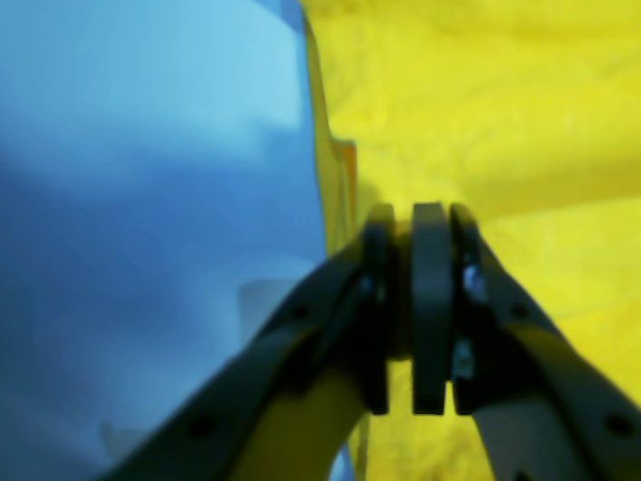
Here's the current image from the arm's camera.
In the real scene, the spot at (193,168) and the table at pixel (55,117) are separated by 2in, point to point.
Of the two, the spot at (109,281) and the spot at (24,437), the farther is the spot at (24,437).
When the spot at (18,423) and the table at pixel (55,117) are compared by distance to the camera, the closer is the table at pixel (55,117).
The distance between the lens and the spot at (33,174) is 9in.
